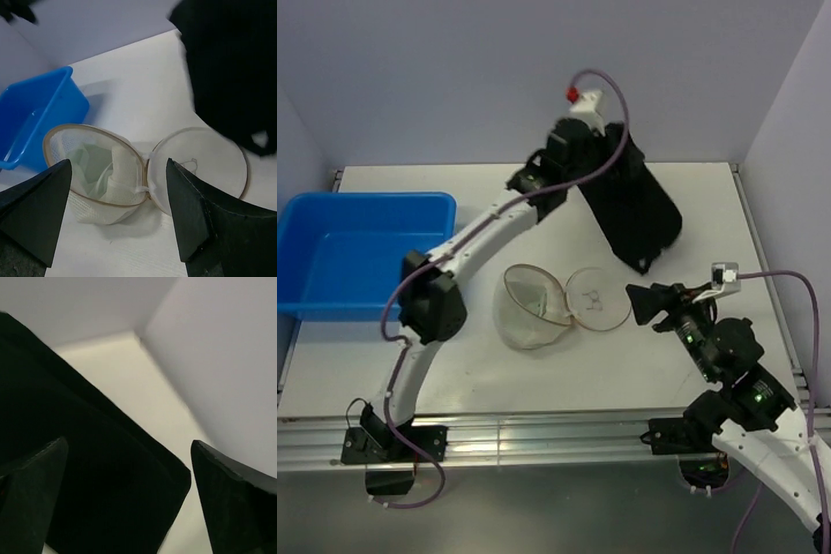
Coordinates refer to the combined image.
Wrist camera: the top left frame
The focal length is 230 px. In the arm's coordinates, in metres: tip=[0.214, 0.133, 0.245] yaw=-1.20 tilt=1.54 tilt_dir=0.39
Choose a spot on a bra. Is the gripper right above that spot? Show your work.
Bra: pixel (90, 164)
Spot straight below the gripper: (219, 242)
Offset right in the image ≈ -0.199 m
Offset up in the image ≈ 0.158 m
Image right, in the arm's axes = (cos(yaw), sin(yaw)) = (cos(-1.20), sin(-1.20)) = (0.362, -0.932)
Image up, in the arm's axes = (-sin(yaw), cos(yaw)) = (0.932, 0.362)
Move = offset right × image right + offset up × image up = -0.199 × (0.362, -0.932) + 0.158 × (0.932, 0.362) = (0.075, 0.243) m
Goal = tip + move = (0.214, 0.133) + (0.075, 0.243) = (0.289, 0.376) m
Length of the move = √(0.075² + 0.243²) = 0.254 m
Lined up (within 0.02 m)? 0.254 ≥ 0.02, so no
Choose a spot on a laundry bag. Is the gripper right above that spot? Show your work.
Laundry bag: pixel (98, 212)
Spot straight below the gripper: (219, 242)
Offset right in the image ≈ -0.158 m
Offset up in the image ≈ 0.051 m
Image right, in the arm's axes = (cos(yaw), sin(yaw)) = (cos(-1.20), sin(-1.20)) = (0.362, -0.932)
Image up, in the arm's axes = (-sin(yaw), cos(yaw)) = (0.932, 0.362)
Move = offset right × image right + offset up × image up = -0.158 × (0.362, -0.932) + 0.051 × (0.932, 0.362) = (-0.010, 0.166) m
Goal = tip + move = (0.214, 0.133) + (-0.010, 0.166) = (0.204, 0.299) m
Length of the move = √((-0.010)² + 0.166²) = 0.166 m
Lined up (within 0.02 m)? 0.166 ≥ 0.02, so no
